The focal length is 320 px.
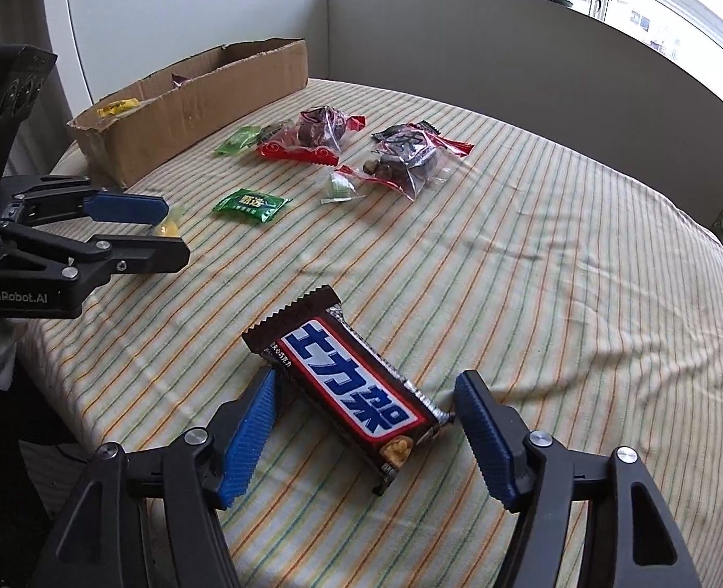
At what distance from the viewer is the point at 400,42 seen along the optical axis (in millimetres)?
576

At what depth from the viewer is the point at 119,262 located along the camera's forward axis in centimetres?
11.2

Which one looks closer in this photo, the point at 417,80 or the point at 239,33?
the point at 239,33

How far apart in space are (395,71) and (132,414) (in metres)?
0.814

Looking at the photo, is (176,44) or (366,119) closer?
(366,119)

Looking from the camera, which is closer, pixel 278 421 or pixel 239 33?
pixel 278 421

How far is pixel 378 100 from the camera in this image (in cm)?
29.3

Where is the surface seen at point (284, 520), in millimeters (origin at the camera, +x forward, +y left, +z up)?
(88, 27, -78)

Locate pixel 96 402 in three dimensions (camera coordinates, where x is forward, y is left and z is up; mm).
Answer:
(107, 124, -51)

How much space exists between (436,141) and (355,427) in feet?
0.596

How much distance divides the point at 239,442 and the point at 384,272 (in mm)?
103

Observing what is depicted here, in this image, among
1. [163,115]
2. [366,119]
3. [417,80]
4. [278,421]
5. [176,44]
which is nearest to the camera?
[278,421]

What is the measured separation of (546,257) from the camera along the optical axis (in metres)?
0.166

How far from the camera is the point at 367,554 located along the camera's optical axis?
8.2 centimetres

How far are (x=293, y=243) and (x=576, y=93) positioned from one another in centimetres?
68.2

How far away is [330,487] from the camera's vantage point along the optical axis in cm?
9.7

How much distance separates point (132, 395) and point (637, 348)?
25.0 centimetres

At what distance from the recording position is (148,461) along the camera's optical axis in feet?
0.211

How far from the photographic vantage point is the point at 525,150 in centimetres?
24.2

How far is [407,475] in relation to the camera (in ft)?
0.326

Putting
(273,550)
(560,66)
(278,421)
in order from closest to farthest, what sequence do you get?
(273,550) < (278,421) < (560,66)

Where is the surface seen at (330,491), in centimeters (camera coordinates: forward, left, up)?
(9.6, 1.1, -6.8)

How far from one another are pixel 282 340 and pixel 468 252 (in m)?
0.108
